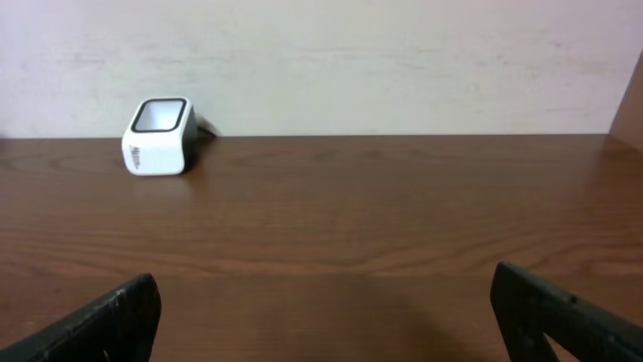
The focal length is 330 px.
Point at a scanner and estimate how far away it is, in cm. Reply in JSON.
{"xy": [157, 136], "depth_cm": 45.8}
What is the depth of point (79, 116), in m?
0.594
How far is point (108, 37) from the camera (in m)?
0.525
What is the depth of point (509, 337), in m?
0.085
